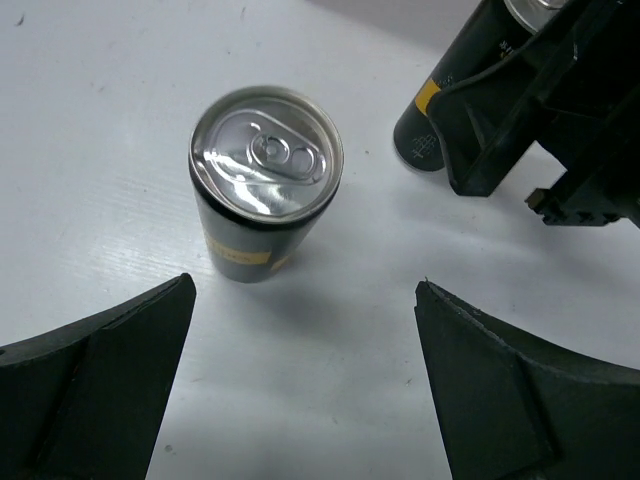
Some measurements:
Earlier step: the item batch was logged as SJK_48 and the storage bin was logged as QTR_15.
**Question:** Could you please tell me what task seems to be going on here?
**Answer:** A gripper seems to be getting into position to pick up a drink can.

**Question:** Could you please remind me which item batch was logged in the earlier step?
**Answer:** The item batch was logged as SJK_48.

**Question:** Depth estimate for the surface at (415, 345), please. (Unit: mm) Roughly is fine. Leave out the unit.
**Answer:** 285

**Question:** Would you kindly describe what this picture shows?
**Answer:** The picture shows dark gripper fingers around a can on a pale surface, with another dark can and a second black gripper-like object at the upper right.

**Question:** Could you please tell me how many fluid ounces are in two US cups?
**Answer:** There are 16 US fluid ounces in two US cups.

**Question:** What's the range from the camera to the surface at (121, 123) (mm)? Roughly is fine. Leave out the unit.
**Answer:** 283

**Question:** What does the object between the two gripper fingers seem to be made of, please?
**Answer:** It seems to be made of metal.

**Question:** In terms of depth, which comes first from the camera: the black can near (265, 191) or the surface at (343, 413)?
**Answer:** black can near (265, 191)

**Question:** How far off is the surface at (120, 311) from whoever took this picture (mm)? Roughly is fine. Leave out the unit.
**Answer:** 106

